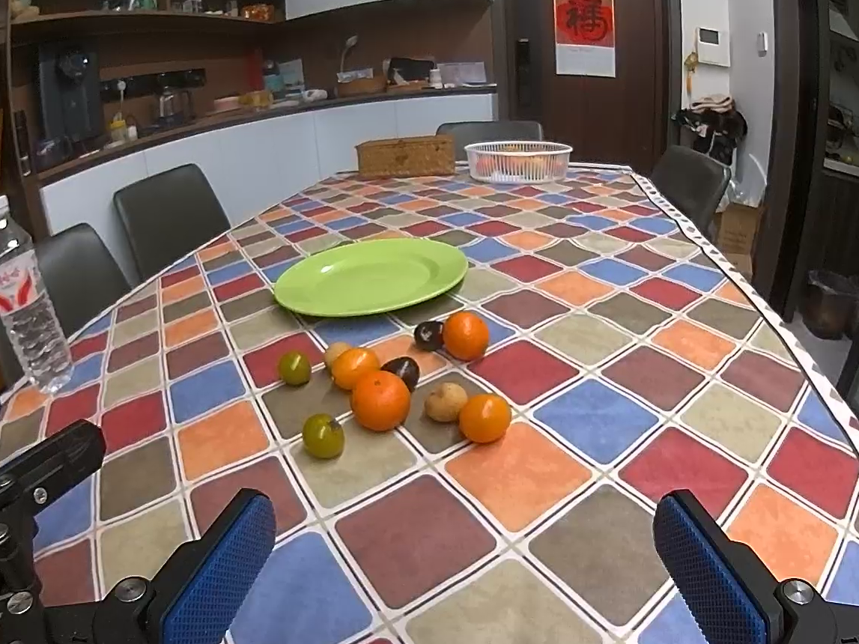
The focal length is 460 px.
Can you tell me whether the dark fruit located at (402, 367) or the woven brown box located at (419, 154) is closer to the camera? The dark fruit sits closer.
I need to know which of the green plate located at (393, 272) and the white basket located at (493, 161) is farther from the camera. The white basket is farther.
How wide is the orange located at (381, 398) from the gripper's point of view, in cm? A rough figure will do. Just about 4 cm.
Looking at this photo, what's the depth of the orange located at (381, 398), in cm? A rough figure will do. Roughly 29 cm.
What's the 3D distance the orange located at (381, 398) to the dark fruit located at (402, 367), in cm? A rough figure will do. My estimate is 5 cm.
